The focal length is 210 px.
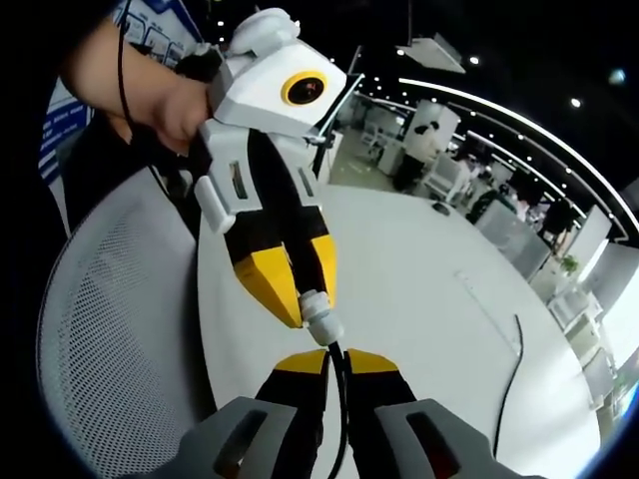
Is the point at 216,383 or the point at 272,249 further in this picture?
the point at 216,383

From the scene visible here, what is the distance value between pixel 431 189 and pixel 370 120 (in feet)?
10.310

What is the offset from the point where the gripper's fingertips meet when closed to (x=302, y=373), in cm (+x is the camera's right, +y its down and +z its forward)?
(-1.5, -1.0, -4.9)

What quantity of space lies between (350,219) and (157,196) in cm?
44.3

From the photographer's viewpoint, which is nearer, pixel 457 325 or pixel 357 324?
pixel 357 324

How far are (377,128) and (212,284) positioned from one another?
16.882ft

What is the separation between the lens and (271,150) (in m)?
0.127

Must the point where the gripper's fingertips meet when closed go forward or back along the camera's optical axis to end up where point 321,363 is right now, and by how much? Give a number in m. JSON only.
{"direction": "back", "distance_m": 0.040}

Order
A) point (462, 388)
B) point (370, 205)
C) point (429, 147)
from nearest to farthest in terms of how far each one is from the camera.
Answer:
1. point (462, 388)
2. point (370, 205)
3. point (429, 147)

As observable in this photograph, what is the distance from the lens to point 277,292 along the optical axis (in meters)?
0.100

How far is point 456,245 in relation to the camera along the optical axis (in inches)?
25.89

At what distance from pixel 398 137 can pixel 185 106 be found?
5694 mm

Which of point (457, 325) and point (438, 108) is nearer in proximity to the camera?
point (457, 325)

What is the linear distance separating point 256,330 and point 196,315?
9.0 centimetres

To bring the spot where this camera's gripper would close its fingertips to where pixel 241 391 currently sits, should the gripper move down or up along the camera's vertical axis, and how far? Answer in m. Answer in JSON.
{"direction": "down", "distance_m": 0.095}

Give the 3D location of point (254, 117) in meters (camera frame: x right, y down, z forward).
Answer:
(-0.044, -0.077, 0.101)

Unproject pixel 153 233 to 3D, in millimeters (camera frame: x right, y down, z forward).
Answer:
(-242, -21, 215)

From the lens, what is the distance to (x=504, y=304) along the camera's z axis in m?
0.469

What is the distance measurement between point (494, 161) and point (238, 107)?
5.737 meters

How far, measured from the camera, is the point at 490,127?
3.634 m

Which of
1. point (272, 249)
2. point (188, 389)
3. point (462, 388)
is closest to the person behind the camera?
point (272, 249)

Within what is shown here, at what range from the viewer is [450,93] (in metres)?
3.477

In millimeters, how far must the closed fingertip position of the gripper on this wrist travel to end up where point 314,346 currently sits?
144

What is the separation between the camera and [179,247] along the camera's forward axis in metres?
0.274

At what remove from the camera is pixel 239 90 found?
7.7cm

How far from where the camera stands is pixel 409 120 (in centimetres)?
469.1

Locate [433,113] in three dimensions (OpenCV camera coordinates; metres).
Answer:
(2.822, -3.647, 4.324)
